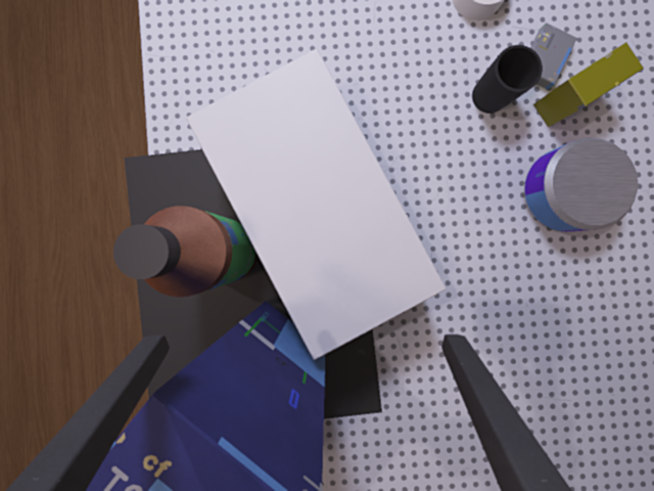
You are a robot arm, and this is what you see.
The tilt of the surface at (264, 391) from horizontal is 90 deg.
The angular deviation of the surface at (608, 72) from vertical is 90 deg.
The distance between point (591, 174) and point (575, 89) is 7.6 cm.
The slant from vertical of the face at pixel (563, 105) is 0 deg.
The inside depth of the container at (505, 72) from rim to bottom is 4.2 cm.
